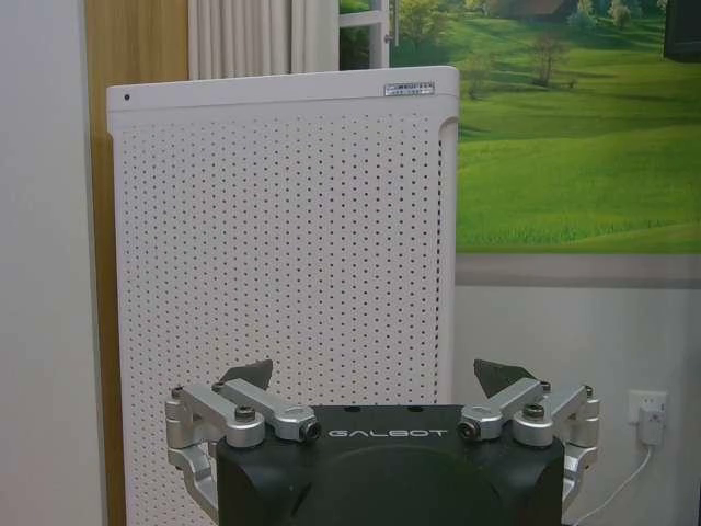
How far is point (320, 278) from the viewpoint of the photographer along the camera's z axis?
63.9 centimetres

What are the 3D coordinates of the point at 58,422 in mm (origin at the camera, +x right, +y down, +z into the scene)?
(-537, 278, 784)

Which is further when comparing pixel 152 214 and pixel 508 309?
pixel 508 309

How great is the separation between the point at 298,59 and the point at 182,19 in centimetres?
29.1

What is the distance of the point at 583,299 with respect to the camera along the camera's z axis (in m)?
1.07

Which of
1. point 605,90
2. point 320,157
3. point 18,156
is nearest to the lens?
point 320,157

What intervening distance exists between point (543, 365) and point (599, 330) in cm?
16.0

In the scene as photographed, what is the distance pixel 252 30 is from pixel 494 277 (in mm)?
843

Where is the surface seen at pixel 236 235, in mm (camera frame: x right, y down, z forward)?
(-176, -53, 656)

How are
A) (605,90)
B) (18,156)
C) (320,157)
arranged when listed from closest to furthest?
(320,157) < (18,156) < (605,90)

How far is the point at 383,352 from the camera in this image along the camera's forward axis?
631 millimetres

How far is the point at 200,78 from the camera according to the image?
103.2cm

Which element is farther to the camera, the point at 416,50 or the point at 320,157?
the point at 416,50

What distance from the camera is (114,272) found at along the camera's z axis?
0.79 meters

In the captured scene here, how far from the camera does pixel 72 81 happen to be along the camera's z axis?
0.72 m

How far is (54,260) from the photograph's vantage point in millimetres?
758

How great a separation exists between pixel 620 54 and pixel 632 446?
95.8 centimetres

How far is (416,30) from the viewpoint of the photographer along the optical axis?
1089 millimetres

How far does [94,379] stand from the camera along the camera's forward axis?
30.03 inches

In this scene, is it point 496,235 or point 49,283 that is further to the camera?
point 496,235

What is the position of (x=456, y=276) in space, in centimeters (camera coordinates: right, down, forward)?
(27.0, 1.7, 111.9)

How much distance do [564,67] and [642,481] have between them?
1046mm

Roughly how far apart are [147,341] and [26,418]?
33.1cm
